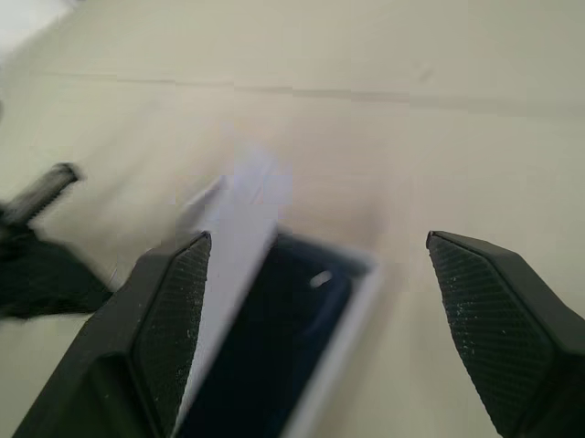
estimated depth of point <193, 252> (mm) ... 87
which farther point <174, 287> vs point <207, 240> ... point <207, 240>
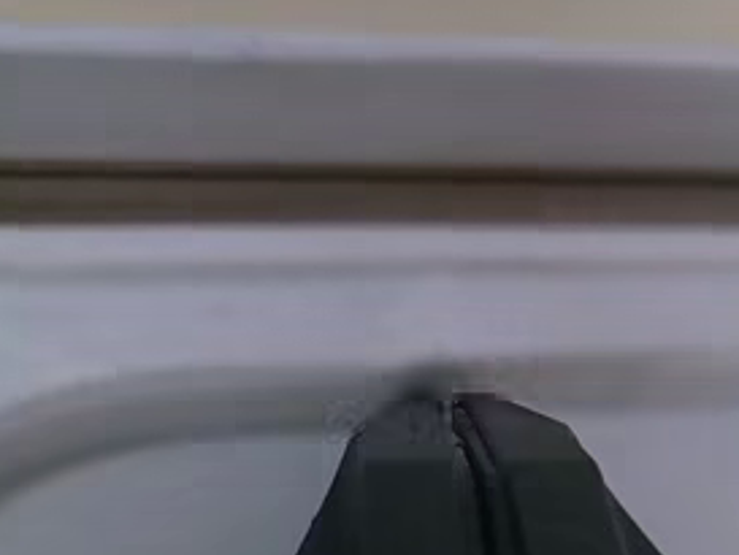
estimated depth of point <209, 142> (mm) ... 108
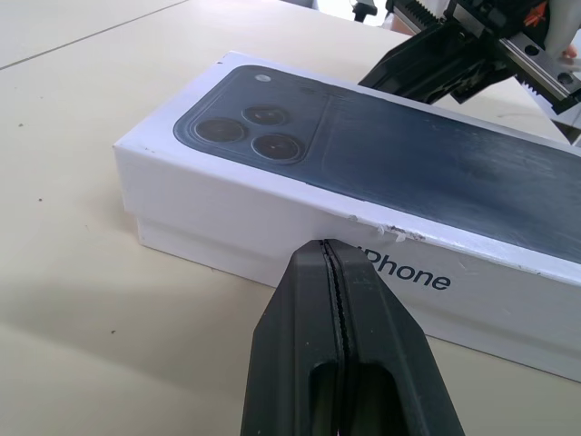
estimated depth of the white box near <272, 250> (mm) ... 107
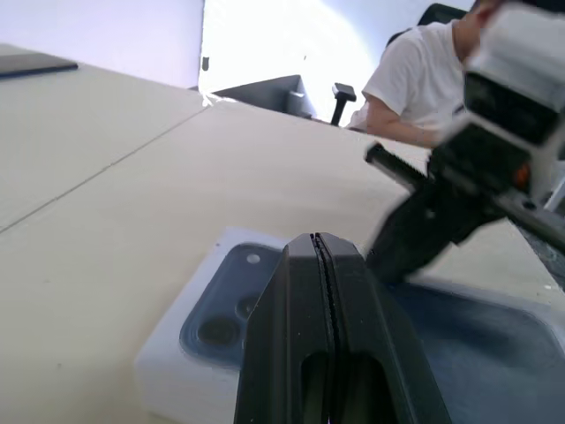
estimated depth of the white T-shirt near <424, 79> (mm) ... 948
